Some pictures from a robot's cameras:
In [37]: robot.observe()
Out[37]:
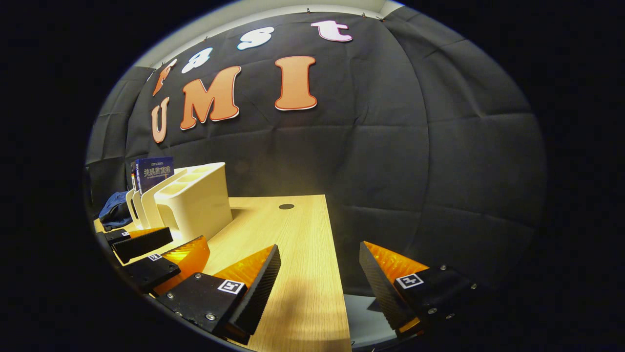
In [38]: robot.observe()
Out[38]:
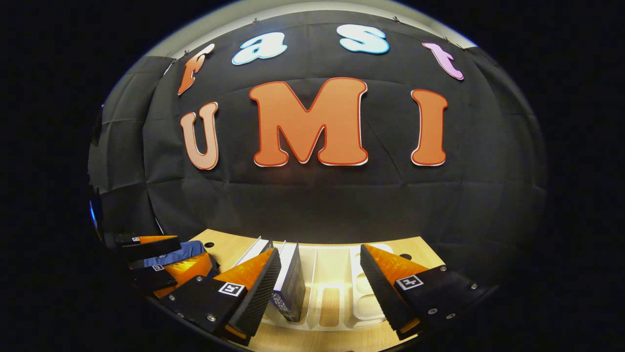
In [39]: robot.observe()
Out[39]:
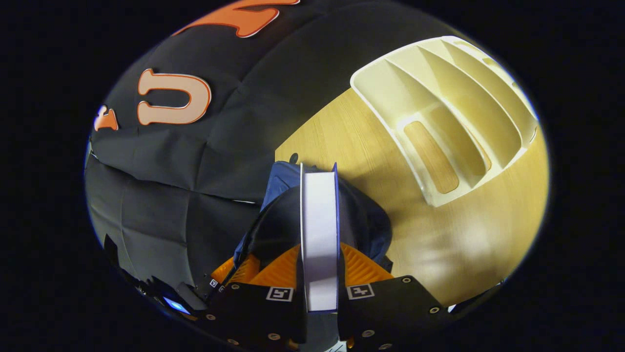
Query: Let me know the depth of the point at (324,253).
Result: 118 mm
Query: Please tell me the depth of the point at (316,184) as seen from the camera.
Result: 137 mm
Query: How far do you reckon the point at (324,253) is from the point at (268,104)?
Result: 493 mm
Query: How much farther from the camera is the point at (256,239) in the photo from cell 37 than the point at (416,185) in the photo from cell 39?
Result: 44 mm
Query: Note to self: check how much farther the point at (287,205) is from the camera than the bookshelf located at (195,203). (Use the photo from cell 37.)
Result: 293 mm
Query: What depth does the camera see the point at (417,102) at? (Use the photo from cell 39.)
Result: 235 mm
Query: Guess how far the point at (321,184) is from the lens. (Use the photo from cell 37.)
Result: 663 mm
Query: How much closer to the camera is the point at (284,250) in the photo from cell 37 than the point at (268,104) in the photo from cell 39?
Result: 149 mm
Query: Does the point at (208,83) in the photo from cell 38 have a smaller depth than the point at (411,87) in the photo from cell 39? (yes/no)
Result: no
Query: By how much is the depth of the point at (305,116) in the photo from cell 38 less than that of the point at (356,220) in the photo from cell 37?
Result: 255 mm
